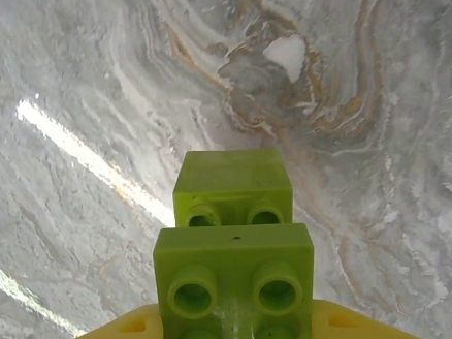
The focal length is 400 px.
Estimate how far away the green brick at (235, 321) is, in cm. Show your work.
True size ≈ 3.0 cm
Opposite edges: (162, 321), (310, 321)
Size in pixels = 310 − 162 = 148 px
Distance = focal length × true size / size in pixels = 400 × 3.0 / 148 = 8.1 cm
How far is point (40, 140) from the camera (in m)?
0.213
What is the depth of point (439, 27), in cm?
18.8
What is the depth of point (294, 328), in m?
0.080
